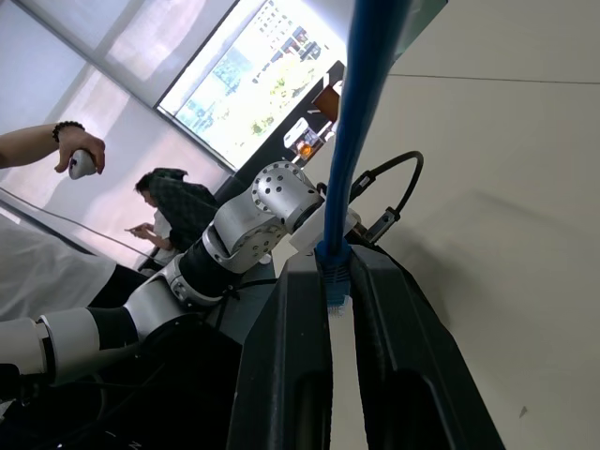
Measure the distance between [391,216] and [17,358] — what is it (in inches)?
12.71

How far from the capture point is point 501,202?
0.30 meters

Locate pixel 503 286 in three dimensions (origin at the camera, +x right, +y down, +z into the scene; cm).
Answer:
(14.5, 4.3, 25.6)

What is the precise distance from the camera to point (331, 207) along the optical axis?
0.08 m

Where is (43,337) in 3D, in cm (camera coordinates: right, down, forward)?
(-21.5, 9.5, 31.1)

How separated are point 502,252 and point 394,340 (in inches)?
9.89

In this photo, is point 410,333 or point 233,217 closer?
point 410,333

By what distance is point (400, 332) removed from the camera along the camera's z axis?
63mm

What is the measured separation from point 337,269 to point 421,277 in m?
0.25

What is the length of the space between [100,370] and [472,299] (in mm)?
357

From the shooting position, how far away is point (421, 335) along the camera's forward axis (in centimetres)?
6.3

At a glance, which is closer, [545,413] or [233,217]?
[545,413]

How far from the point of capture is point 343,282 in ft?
0.33

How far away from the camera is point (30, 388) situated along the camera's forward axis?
0.30 m

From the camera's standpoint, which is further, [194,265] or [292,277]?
[194,265]

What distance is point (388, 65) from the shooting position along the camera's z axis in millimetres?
56

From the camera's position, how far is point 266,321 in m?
0.07

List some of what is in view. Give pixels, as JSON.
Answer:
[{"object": "seated person", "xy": [174, 212]}]
